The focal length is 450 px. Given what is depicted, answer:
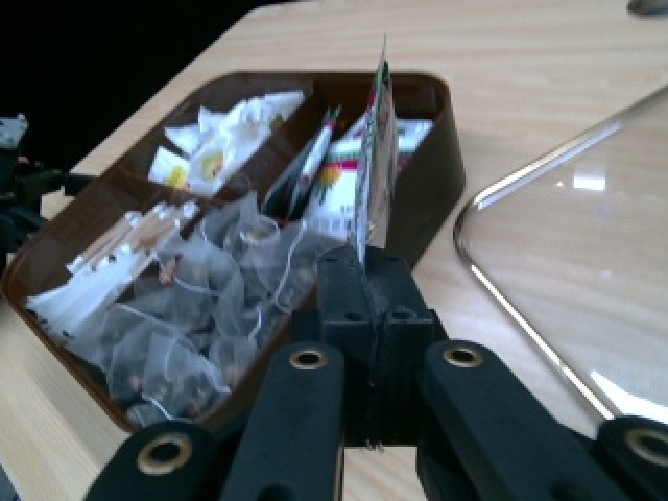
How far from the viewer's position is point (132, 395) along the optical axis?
0.22m

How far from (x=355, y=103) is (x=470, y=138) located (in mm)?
86

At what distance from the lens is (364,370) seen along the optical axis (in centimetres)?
8.1

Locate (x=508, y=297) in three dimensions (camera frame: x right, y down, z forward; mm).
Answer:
(89, 24, 234)

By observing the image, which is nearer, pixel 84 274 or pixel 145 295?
pixel 145 295

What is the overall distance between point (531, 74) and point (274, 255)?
25.2 cm

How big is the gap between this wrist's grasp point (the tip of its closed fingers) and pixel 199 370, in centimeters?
12.0

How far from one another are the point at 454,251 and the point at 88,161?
0.48 metres

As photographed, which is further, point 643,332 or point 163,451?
point 643,332

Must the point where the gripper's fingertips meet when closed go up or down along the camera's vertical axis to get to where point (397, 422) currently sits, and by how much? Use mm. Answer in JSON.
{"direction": "down", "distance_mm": 22}

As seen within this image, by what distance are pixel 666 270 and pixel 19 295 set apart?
0.39m

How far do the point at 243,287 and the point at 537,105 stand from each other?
9.47 inches

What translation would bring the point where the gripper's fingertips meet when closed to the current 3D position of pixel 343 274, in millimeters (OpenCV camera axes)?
(-3, -3, -12)

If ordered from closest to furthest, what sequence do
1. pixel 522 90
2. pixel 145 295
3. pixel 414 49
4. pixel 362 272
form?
1. pixel 362 272
2. pixel 145 295
3. pixel 522 90
4. pixel 414 49

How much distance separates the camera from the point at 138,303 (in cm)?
25.1

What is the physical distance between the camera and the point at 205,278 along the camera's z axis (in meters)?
0.24

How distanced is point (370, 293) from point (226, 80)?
36.1cm

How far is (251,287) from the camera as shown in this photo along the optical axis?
23.4 centimetres

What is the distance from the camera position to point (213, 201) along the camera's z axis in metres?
0.29

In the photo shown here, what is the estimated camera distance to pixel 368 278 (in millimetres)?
98

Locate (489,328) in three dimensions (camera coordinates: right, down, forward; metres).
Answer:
(0.077, 0.039, 0.227)

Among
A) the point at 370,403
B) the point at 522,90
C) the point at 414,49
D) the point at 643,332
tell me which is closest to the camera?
the point at 370,403

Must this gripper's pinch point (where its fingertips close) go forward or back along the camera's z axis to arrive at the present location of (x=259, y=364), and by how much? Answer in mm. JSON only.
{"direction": "forward", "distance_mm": 72}

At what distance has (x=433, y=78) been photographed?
273 mm

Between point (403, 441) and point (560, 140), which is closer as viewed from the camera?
point (403, 441)

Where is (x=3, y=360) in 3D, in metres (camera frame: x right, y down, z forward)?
(-0.266, 0.088, 0.351)

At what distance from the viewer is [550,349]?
209 mm
